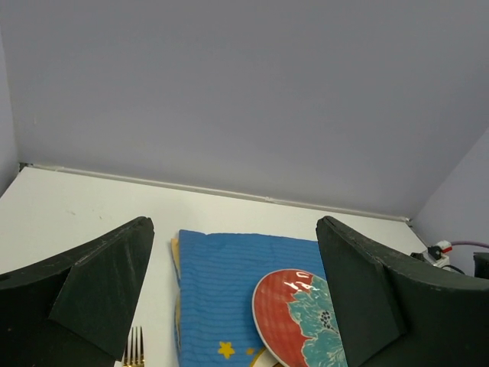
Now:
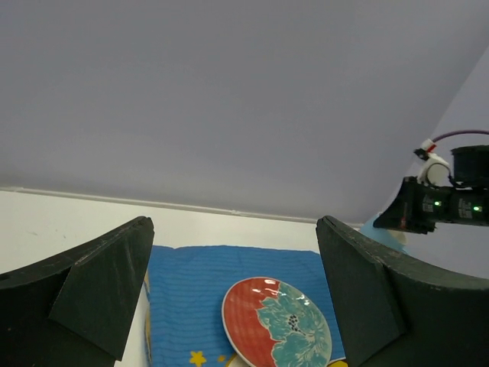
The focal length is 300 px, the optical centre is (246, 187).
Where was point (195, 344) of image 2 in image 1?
[224, 334]
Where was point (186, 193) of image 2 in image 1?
[220, 178]
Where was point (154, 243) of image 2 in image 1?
[186, 228]
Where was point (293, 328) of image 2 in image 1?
[326, 325]
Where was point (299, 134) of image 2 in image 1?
[341, 119]
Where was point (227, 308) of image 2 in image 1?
[257, 299]
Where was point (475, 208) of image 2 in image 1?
out of view
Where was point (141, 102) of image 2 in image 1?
[177, 83]
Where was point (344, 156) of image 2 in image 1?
[389, 144]
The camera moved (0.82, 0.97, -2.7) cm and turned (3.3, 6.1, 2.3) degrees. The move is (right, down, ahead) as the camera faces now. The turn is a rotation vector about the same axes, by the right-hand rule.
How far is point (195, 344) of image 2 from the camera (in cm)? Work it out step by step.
Same point in image 1: (224, 334)
Lens distortion: small
With the camera's turn undone = (224, 334) rotated by (-3.3, -6.1, -2.3) degrees = (197, 360)
Shift in y = 360 - 344 = 16 px
Pixels from centre = 360 - 187 = 173 px
Depth = (focal length × move down - pixels from centre × move ahead) / shift = (300 × 0.97 - 173 × (-2.7)) / 16 = (291 - (-467.1)) / 16 = 758.1 / 16 = 47.4 cm
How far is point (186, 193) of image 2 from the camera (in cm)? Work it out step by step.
Same point in image 1: (220, 178)
Lens distortion: small
With the camera's turn undone = (220, 178) rotated by (-3.3, -6.1, -2.3) degrees = (187, 197)
Shift in y = 197 - 193 = 4 px, too small to triangulate
Estimated depth ≈ 81.1 cm
